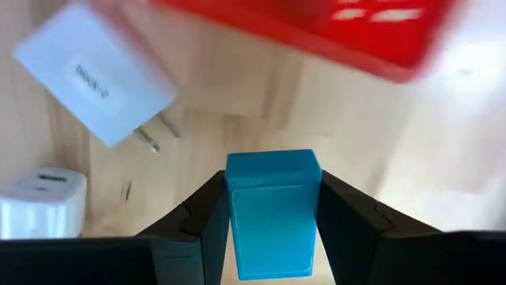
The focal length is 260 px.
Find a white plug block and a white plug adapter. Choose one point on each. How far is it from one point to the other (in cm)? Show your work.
White plug block: at (83, 55), depth ≈ 9.4 cm
White plug adapter: at (43, 202), depth ≈ 11.6 cm
Gap across the image ≈ 6.8 cm
Depth gap = 11.6 - 9.4 = 2.2 cm
Straight-line distance = sqrt(gap across the image^2 + depth gap^2) = sqrt(6.8^2 + 2.2^2) = 7.1 cm
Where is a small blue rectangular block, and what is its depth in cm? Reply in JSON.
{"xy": [273, 177], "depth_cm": 9.3}
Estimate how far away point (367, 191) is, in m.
0.18
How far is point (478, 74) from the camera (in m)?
0.15
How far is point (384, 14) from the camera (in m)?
0.13
